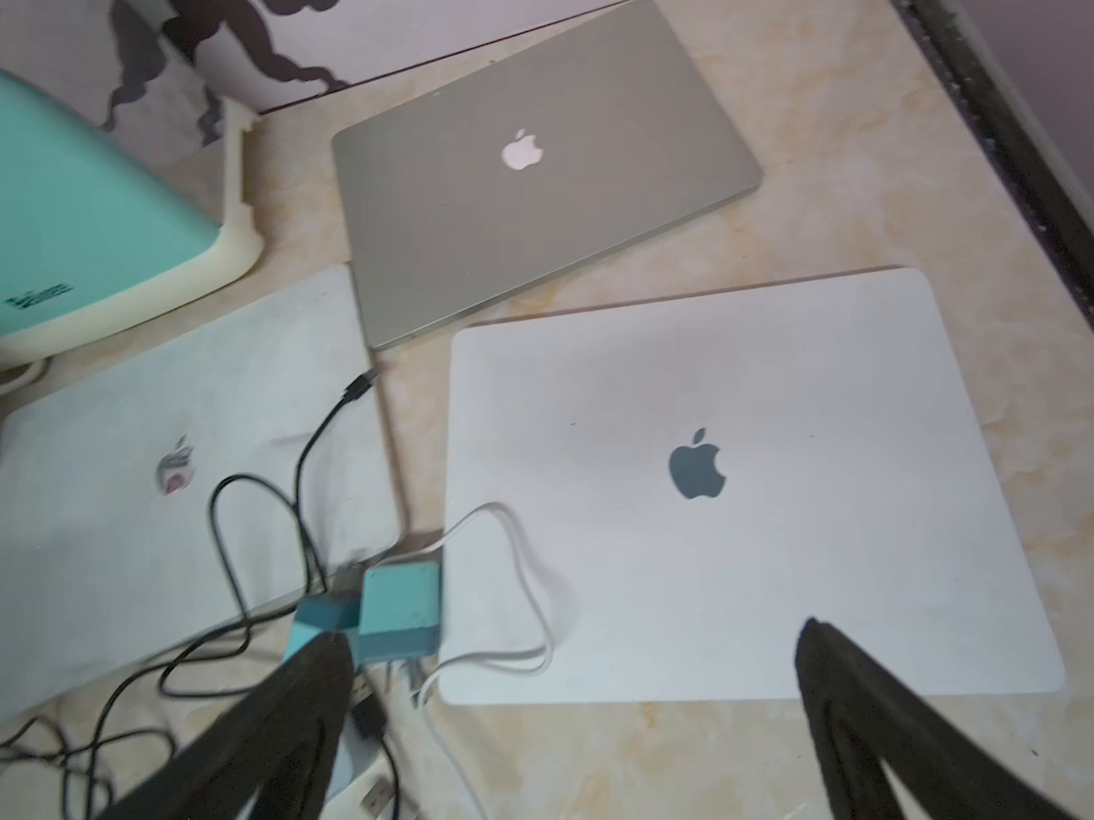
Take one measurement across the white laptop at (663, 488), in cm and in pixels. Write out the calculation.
True span ~ 30.9 cm
Endpoints: (446, 494), (996, 480)
Span in the image = sqrt((996 - 446)**2 + (494 - 480)**2) = 550 px
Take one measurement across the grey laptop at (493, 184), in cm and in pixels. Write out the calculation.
True span ~ 30.6 cm
Endpoints: (350, 249), (708, 88)
Span in the image = sqrt((708 - 350)**2 + (249 - 88)**2) = 393 px
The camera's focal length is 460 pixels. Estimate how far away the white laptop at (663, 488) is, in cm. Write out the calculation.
Distance = focal length * true span / span in the image = 460 * 30.9 / 550 = 25.8 cm
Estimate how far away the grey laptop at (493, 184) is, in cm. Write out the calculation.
Distance = focal length * true span / span in the image = 460 * 30.6 / 393 = 35.8 cm
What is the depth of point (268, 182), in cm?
42.6
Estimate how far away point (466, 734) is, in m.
0.255
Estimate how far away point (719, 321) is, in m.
0.301
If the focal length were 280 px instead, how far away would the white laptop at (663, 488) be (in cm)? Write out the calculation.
Distance = focal length * true span / span in the image = 280 * 30.9 / 550 = 15.7 cm
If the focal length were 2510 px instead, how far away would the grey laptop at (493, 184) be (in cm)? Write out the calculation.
Distance = focal length * true span / span in the image = 2510 * 30.6 / 393 = 195.4 cm
